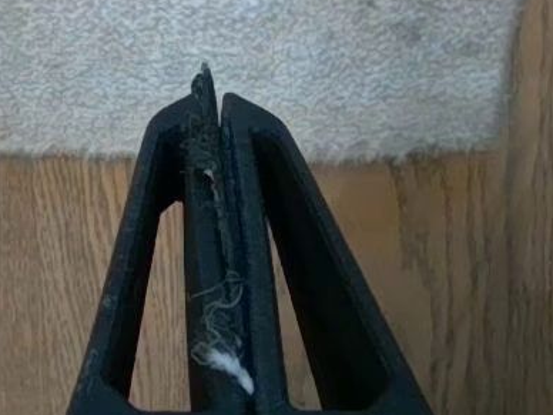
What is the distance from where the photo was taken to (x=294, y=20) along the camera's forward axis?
431 millimetres

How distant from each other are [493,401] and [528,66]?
205 mm

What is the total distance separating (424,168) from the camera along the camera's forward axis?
496 millimetres

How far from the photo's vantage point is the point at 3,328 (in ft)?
1.675

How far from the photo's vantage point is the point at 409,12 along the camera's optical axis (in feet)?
1.429

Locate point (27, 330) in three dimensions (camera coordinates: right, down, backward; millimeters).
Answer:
(-143, 71, -513)

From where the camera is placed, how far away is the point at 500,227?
0.517 metres

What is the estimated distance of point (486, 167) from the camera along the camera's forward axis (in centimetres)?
49.9

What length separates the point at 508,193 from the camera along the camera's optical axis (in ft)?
1.664

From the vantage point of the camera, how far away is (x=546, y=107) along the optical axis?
48.8 cm

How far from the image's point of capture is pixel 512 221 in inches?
20.29

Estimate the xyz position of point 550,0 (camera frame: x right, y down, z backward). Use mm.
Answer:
(129, -99, -463)

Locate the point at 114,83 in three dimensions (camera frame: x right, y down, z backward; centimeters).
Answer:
(-8.0, -6.0, -43.9)

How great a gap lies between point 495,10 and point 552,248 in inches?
5.77
